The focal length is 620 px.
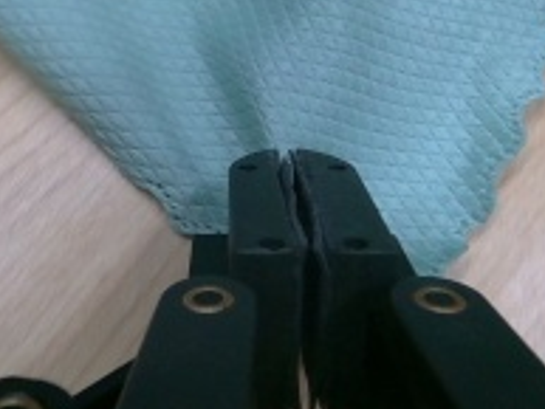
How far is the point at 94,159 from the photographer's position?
0.115 meters

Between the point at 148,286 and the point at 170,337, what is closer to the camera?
the point at 170,337

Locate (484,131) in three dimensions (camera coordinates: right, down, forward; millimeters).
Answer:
(37, -13, 111)

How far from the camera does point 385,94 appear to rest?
115 mm

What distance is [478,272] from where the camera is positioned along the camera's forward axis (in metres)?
0.116

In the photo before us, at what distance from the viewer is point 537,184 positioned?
124 millimetres

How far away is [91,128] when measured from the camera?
105 mm

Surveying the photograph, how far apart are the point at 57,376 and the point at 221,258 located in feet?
0.139

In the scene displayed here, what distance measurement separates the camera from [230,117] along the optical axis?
0.110 meters

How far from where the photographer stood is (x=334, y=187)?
0.303ft

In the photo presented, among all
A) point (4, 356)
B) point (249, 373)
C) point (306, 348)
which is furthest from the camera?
point (4, 356)

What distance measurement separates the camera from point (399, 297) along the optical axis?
0.073 metres

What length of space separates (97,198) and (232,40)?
0.130 feet

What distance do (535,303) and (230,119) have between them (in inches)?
2.59

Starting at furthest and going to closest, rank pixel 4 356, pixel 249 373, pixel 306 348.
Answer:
pixel 4 356 > pixel 306 348 > pixel 249 373

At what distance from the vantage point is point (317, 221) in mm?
84

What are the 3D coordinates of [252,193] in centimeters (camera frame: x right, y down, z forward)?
(-0.3, -0.2, 9.1)

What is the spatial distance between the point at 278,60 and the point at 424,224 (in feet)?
0.132

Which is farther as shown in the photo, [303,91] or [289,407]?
[303,91]

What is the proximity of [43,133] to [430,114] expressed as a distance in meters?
0.074

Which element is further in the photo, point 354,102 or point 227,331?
point 354,102

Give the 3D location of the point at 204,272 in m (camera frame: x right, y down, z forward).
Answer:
(-0.010, 0.009, 0.086)
